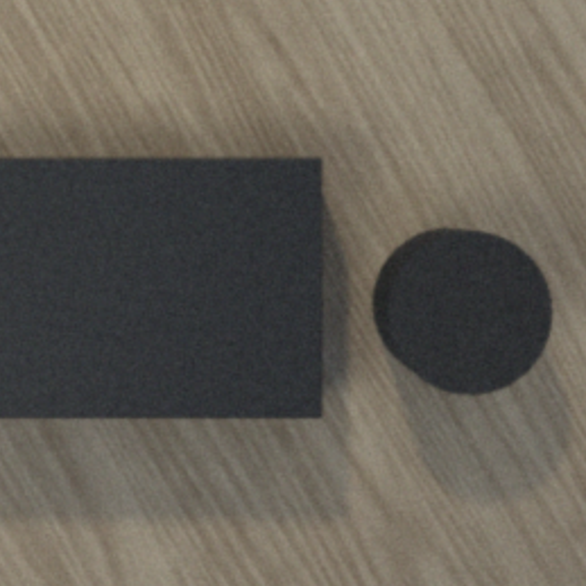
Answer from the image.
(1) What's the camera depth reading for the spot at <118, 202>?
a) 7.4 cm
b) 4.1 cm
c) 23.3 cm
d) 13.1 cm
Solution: c
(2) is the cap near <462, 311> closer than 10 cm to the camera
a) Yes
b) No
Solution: b
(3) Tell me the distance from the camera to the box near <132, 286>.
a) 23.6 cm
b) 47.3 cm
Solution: a
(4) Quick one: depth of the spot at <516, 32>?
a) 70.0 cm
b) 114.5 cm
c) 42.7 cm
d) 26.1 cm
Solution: d
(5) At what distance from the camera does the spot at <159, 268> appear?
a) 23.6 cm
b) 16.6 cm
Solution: a
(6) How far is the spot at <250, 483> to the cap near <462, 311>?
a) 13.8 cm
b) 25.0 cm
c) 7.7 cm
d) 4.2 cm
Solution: c
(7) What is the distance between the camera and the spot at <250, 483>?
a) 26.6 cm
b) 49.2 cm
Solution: a
